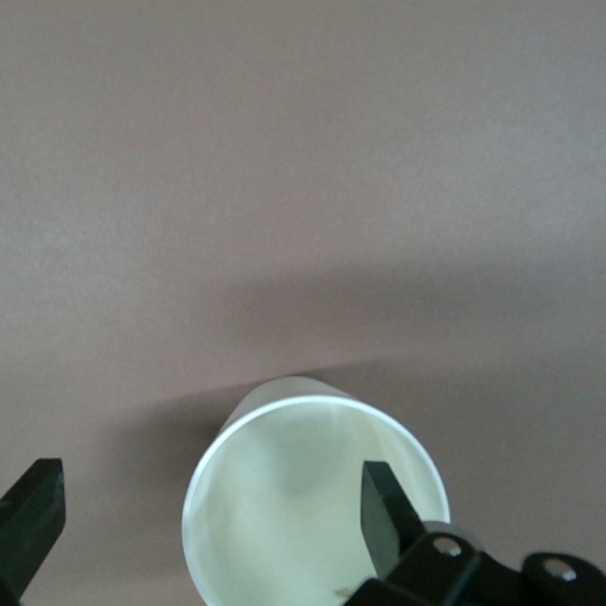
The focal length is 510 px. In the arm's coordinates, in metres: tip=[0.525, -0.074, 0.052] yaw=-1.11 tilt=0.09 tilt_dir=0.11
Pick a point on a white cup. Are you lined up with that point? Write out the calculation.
White cup: pixel (271, 511)
Spot straight below the gripper: (212, 489)
Gap right in the image ≈ 0.022 m
Gap up in the image ≈ -0.027 m
Image right, in the arm's axes = (cos(yaw), sin(yaw)) = (cos(-1.11), sin(-1.11)) = (0.445, -0.896)
Image up, in the arm's axes = (-sin(yaw), cos(yaw)) = (0.896, 0.445)
Move = gap right · image right + gap up · image up = 0.022 · (0.445, -0.896) + (-0.027) · (0.896, 0.445) = (-0.014, -0.032) m
Goal = tip + move = (0.525, -0.074) + (-0.014, -0.032) = (0.511, -0.106) m
Length of the move = √((-0.014)² + (-0.032)²) = 0.035 m
Lined up (within 0.02 m)? 0.035 ≥ 0.02, so no
